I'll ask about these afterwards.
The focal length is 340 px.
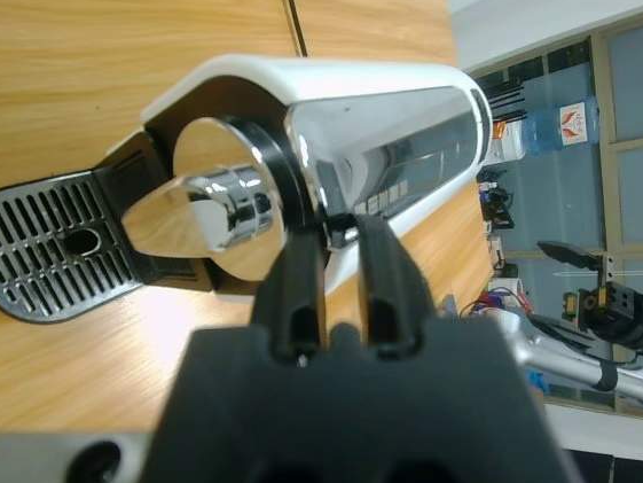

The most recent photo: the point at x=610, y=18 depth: 168 centimeters
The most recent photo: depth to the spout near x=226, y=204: 11 centimeters
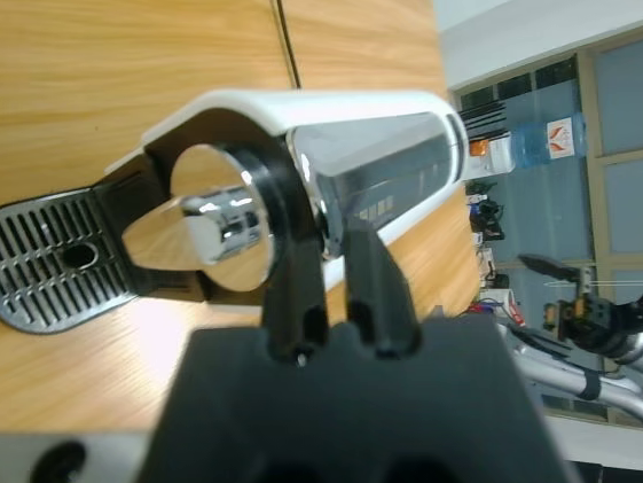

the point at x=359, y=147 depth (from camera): 16 centimeters
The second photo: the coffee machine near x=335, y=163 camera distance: 14 centimeters
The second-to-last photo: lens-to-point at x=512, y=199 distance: 235 centimeters
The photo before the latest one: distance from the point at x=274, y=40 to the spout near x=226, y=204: 34 centimeters
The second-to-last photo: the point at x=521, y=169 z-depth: 229 centimeters
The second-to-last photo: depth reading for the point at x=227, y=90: 12 centimeters
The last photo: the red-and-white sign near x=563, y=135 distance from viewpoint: 184 centimeters
